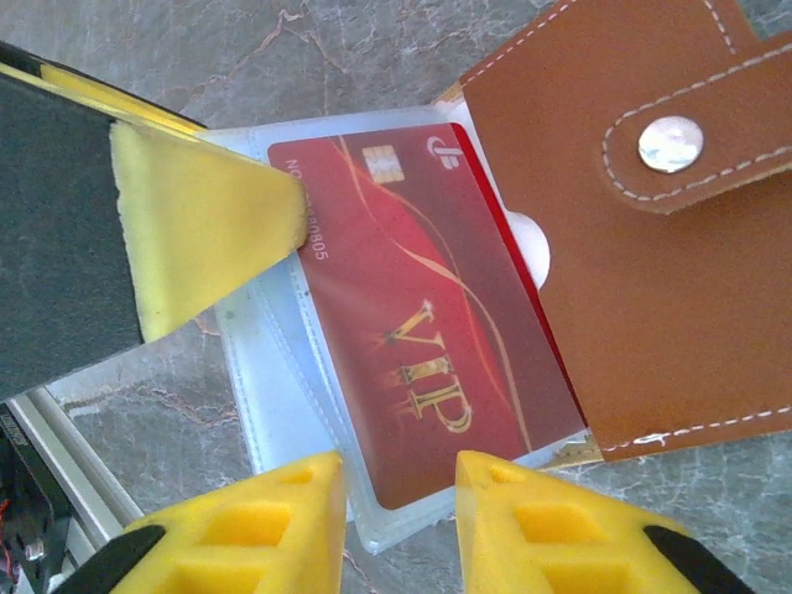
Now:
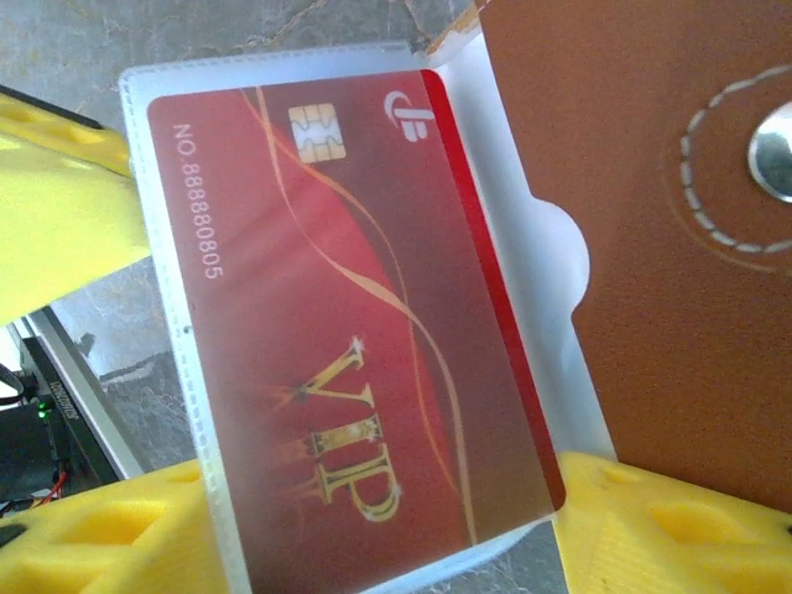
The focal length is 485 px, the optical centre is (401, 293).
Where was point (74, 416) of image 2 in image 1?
[24, 443]
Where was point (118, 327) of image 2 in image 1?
hidden
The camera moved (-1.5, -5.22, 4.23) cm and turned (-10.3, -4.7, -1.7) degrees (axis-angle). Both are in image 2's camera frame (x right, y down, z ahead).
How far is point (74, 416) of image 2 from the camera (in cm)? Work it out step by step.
In image 1: (24, 443)
Lens distortion: small
With the camera's turn undone = (24, 443) rotated by (10.3, 4.7, 1.7) degrees = (93, 336)
Disparity in y = 336 - 416 = -80 px
Pixels from centre = 336 - 293 = 43 px
Depth = (focal length * move down - pixels from centre * move ahead) / disparity = (485 * (-5.22) - 43 * 4.23) / (-80) = (-2531.7 - 181.89) / (-80) = -2713.59 / (-80) = 33.9 cm
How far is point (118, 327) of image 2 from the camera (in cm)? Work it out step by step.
In image 1: hidden, so can't triangulate
Estimated depth: about 26.8 cm
